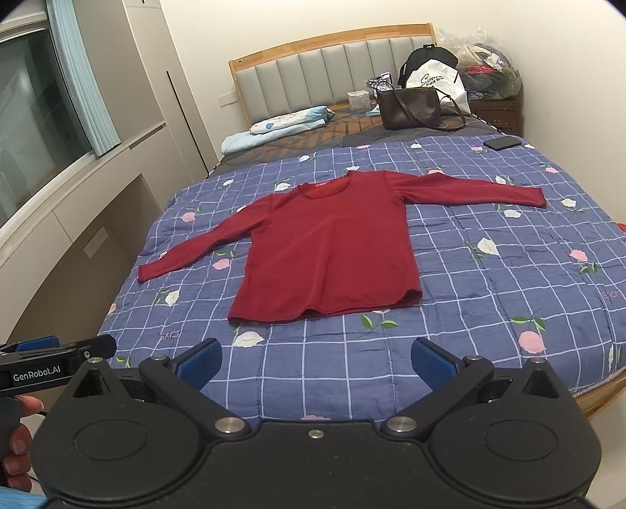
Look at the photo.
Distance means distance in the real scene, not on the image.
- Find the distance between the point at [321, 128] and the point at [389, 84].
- About 0.70 m apart.
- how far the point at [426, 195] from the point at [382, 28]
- About 1.71 m.
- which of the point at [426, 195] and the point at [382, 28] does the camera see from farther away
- The point at [382, 28] sits farther back.
